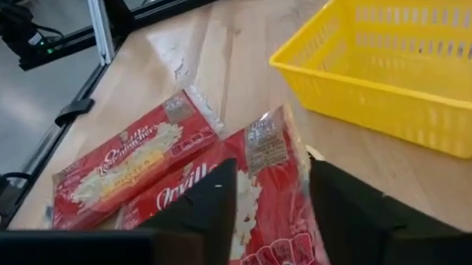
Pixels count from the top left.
Gripper-frame vertical error to the yellow slotted plastic two-part basket at pixel (405,62)?
Answer: 0.5 inches up.
Which side of the fingers is the yellow slotted plastic two-part basket at pixel (405,62) on, and how far over?
Answer: My estimate is 5.1 inches to the right.
if the hand moves 8.9 inches straight ahead, does it still fall short of the yellow slotted plastic two-part basket at pixel (405,62)
Return a boolean.
Answer: false
State the lateral offset of the red popcorn bag at pixel (166,138) with respect to the gripper tips.
Answer: I'd say 3.3 inches to the left.
